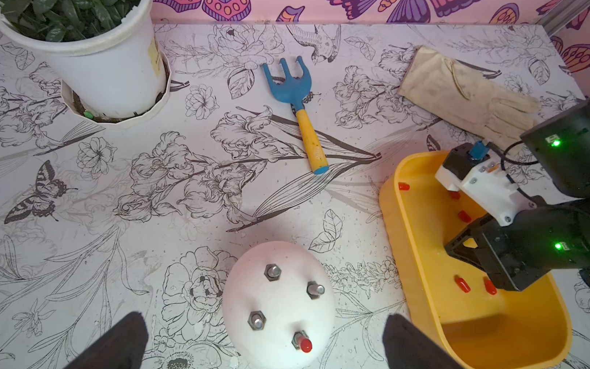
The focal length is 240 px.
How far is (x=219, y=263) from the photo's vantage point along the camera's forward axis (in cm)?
31.6

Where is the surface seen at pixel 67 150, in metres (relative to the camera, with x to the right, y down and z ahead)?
(-0.336, -0.047, 0.324)

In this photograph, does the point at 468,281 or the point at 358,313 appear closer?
the point at 358,313

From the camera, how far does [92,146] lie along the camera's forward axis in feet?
1.094

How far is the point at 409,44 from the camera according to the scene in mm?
531

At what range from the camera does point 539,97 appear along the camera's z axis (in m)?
0.543

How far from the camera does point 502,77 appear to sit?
545 mm

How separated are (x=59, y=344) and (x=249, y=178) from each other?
29.6 centimetres

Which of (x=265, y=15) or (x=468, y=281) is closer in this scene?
(x=468, y=281)

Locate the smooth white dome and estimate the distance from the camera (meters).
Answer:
(280, 356), 0.206 meters

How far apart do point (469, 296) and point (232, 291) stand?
334 millimetres

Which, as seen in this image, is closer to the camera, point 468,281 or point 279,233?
point 279,233

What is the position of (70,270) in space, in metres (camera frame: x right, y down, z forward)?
(-0.284, 0.103, 0.275)

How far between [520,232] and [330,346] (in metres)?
0.236

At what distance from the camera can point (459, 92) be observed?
50.2 centimetres

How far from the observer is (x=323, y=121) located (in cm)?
42.8

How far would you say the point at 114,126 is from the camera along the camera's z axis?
1.112 ft

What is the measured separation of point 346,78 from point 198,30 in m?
0.288
